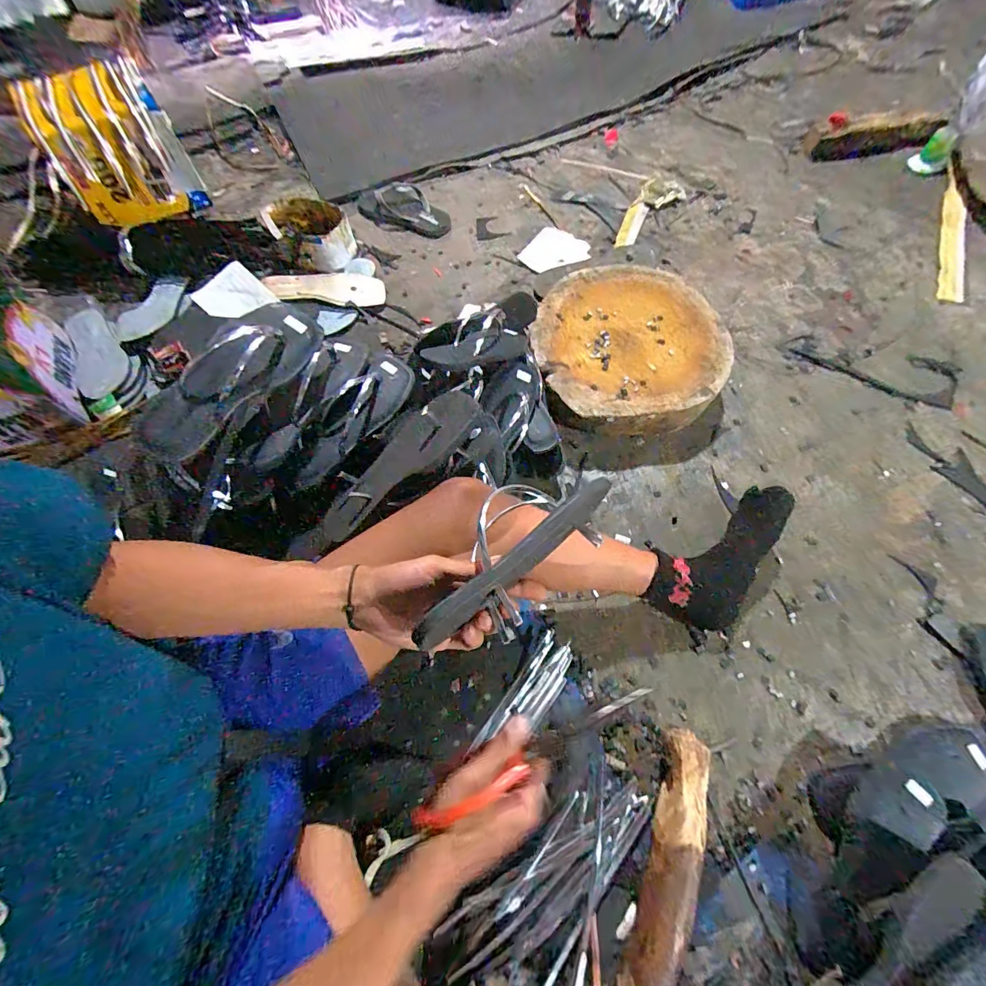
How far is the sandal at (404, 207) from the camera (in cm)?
109.8
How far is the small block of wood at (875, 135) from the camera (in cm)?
121.7
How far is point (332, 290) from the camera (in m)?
0.943
